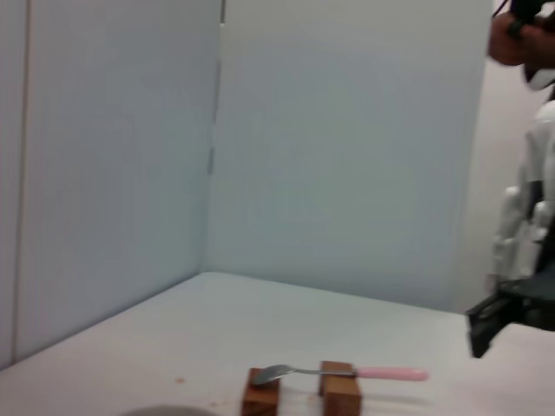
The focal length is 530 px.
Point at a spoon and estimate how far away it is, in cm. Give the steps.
Location: (272, 373)
Endpoints: (256, 375), (425, 371)
Apparent size = √((425 - 256)² + (375 - 371)²) = 169 px
True size ≈ 14.3 cm
Distance = focal length × true size / apparent size = 530 × 14.3 / 169 = 44.8 cm
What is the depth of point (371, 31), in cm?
77.4
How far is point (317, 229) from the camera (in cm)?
82.8
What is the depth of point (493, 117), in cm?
214.8
